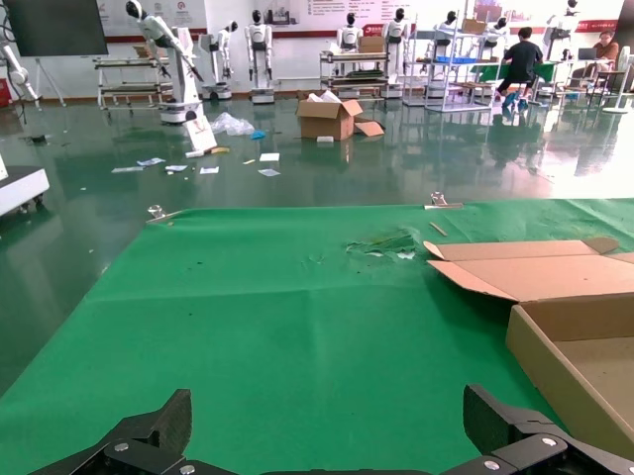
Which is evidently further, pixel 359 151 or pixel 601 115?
pixel 601 115

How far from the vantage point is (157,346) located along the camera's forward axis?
1.412ft

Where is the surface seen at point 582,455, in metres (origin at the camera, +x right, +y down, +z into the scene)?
(0.074, 0.060, 0.105)

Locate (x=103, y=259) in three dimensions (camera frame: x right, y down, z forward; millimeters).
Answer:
(-1087, 125, 1991)

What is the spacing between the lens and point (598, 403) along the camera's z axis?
0.918 ft

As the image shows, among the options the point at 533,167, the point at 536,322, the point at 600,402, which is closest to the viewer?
the point at 600,402

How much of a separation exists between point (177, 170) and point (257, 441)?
3263 mm

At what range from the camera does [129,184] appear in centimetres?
295.6

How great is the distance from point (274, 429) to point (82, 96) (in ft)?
21.209

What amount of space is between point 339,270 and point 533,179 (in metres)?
3.015

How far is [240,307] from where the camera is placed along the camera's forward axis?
0.493 meters

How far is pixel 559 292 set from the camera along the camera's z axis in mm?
463

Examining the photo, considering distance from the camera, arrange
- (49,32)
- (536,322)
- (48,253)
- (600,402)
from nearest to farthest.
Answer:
(600,402) → (536,322) → (48,253) → (49,32)

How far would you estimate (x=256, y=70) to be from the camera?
5408mm

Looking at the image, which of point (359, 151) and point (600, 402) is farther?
point (359, 151)

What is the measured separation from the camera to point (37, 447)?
32.2 centimetres

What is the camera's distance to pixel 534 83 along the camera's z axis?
15.027 feet

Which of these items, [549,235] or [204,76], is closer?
[549,235]

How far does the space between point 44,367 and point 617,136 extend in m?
5.187

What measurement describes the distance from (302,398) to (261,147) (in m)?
3.640

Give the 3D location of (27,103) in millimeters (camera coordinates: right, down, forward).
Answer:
(-3806, -1755, 5094)

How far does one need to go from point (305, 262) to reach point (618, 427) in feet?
1.332

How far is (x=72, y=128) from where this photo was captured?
4537 mm
